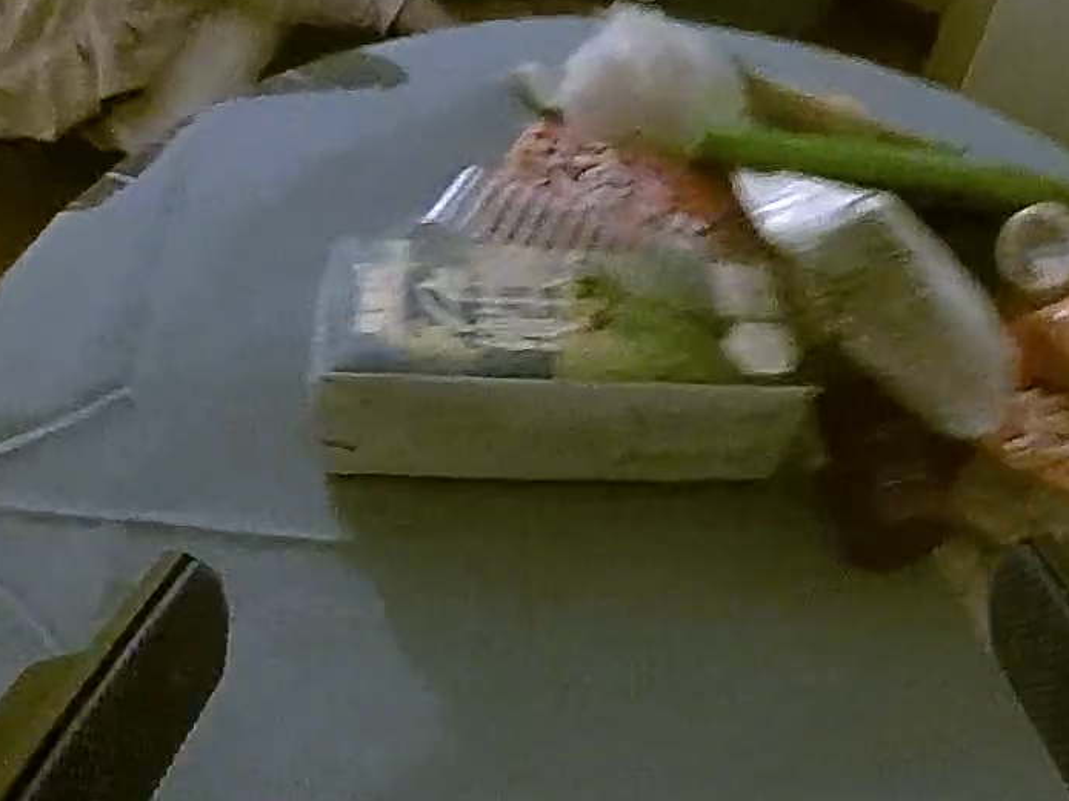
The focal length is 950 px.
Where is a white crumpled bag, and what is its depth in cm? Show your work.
Position in the image: (886, 297)
Endpoints: (829, 348), (942, 242)
Span in pixels = √((942 - 829)² + (348 - 242)²) = 155 px
Real span ≈ 3.8 cm
Depth = focal length × real span / span in pixels = 950 × 3.8 / 155 = 23.3 cm
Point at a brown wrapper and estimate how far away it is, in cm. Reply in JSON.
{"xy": [909, 481], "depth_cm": 23.8}
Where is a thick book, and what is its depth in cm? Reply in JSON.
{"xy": [556, 358], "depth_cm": 21.4}
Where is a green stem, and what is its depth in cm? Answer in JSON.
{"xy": [786, 143], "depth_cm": 28.0}
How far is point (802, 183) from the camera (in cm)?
24.3
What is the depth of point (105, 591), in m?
0.181
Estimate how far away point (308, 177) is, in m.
0.304
